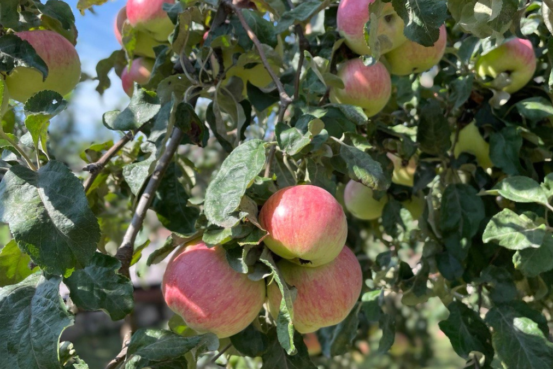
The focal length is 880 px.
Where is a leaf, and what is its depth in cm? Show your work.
Pixel: (233, 182)
Endpoints: (212, 222), (257, 139)
Apparent size = sqrt((257 - 212)^2 + (222 - 139)^2) = 94 px
Real size ≈ 6.6 cm
Distance = focal length * real size / apparent size = 880 * 6.6 / 94 = 61.8 cm
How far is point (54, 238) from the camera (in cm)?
58.7
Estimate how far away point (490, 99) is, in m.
0.843
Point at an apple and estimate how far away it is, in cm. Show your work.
Pixel: (210, 290)
Endpoints: (168, 261), (252, 320)
Apparent size = sqrt((252 - 168)^2 + (320 - 261)^2) = 103 px
Real size ≈ 7.7 cm
Distance = focal length * real size / apparent size = 880 * 7.7 / 103 = 65.8 cm
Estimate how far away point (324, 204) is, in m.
0.640
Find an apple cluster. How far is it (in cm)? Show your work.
Pixel: (299, 267)
Endpoints: (168, 304), (345, 241)
Apparent size = sqrt((345 - 168)^2 + (304 - 241)^2) = 188 px
Real size ≈ 14.0 cm
Distance = focal length * real size / apparent size = 880 * 14.0 / 188 = 65.5 cm
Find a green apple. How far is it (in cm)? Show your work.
Pixel: (55, 64)
Endpoints: (11, 98), (71, 43)
Apparent size = sqrt((71 - 11)^2 + (98 - 43)^2) = 81 px
Real size ≈ 7.2 cm
Distance = focal length * real size / apparent size = 880 * 7.2 / 81 = 78.2 cm
